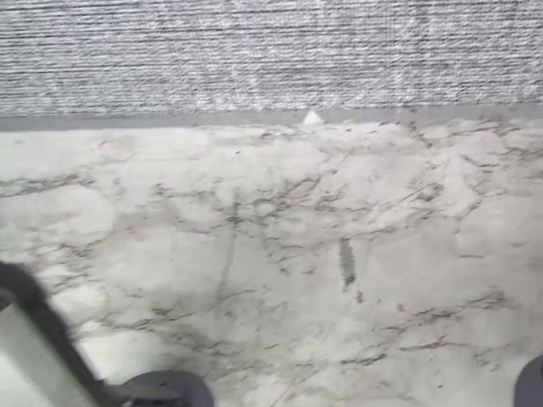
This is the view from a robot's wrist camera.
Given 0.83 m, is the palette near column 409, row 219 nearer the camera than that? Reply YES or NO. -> No palette visible
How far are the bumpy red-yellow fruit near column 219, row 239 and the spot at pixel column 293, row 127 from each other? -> No bumpy red-yellow fruit visible
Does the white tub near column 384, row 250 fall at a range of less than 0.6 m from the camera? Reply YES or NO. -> White tub not found
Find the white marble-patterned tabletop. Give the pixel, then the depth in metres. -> column 335, row 300, 0.341 m
